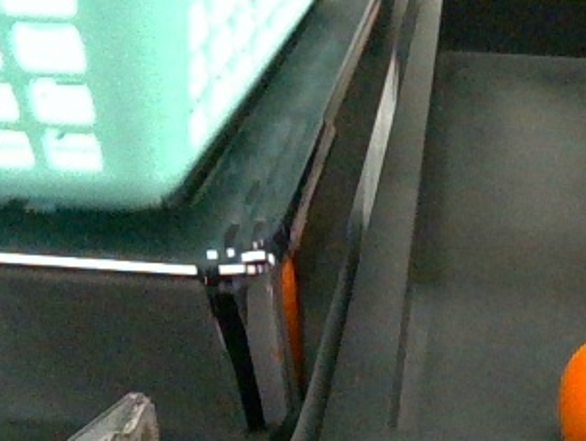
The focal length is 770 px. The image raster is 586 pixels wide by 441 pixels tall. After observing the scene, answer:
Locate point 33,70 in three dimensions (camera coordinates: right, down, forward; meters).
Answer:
(-0.056, -0.032, 0.179)

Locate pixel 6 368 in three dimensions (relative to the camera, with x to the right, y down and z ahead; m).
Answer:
(-0.069, 0.036, 0.194)

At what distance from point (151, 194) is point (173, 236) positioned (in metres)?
0.014

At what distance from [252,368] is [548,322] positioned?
0.929ft

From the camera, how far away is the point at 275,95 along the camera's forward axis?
28.0 centimetres

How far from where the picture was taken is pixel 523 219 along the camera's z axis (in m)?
0.538

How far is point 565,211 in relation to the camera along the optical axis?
0.546m

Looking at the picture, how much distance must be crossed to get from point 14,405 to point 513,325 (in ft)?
0.969

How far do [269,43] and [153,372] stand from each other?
140mm

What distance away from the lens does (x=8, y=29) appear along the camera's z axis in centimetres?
17.5

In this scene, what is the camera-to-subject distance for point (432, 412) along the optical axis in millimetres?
357

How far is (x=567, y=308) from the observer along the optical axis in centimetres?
43.5

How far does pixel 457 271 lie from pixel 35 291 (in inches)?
13.39

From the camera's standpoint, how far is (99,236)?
0.184 m

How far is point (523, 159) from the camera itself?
2.056ft

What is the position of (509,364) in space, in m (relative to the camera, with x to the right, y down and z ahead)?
(0.112, 0.074, 0.386)

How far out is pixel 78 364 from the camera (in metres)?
0.190
